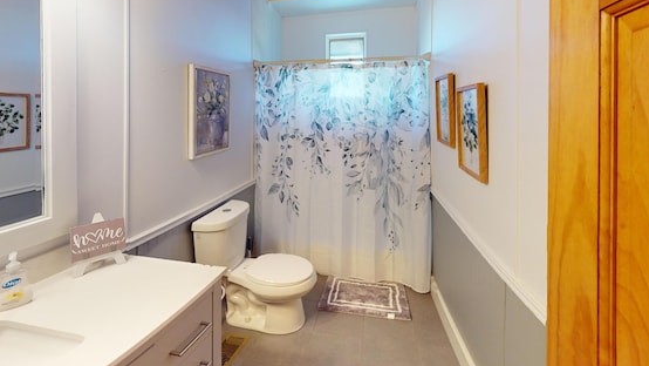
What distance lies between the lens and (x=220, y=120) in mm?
2369

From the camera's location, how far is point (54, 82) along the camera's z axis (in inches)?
46.2

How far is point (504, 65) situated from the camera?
1.29 m

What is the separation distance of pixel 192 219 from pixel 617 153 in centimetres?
201

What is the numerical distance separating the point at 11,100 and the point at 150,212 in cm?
77

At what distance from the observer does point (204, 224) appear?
2.04 meters

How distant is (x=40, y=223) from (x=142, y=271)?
356 mm

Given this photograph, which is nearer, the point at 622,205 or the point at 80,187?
the point at 622,205

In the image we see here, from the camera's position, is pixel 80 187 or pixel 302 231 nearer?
pixel 80 187

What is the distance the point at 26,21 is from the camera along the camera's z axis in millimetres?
1109

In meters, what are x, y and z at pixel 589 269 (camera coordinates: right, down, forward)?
(0.39, 0.13, 0.53)

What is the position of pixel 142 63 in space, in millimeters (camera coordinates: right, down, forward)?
(-841, -548, 1632)

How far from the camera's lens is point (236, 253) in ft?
7.42

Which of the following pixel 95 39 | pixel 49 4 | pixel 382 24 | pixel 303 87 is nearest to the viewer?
pixel 49 4

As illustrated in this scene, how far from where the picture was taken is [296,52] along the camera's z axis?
3.74 metres

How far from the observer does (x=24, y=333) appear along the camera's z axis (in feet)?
3.08

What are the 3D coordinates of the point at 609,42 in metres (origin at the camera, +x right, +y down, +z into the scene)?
(0.38, -0.19, 0.48)

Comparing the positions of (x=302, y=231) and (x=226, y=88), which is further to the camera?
(x=302, y=231)

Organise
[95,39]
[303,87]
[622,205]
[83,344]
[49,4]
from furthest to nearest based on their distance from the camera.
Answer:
[303,87] > [95,39] > [49,4] > [83,344] > [622,205]

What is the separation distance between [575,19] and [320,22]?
3.43 metres

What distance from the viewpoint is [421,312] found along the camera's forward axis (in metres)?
2.55

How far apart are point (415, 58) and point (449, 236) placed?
4.49 feet

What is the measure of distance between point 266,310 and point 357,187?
1198 millimetres
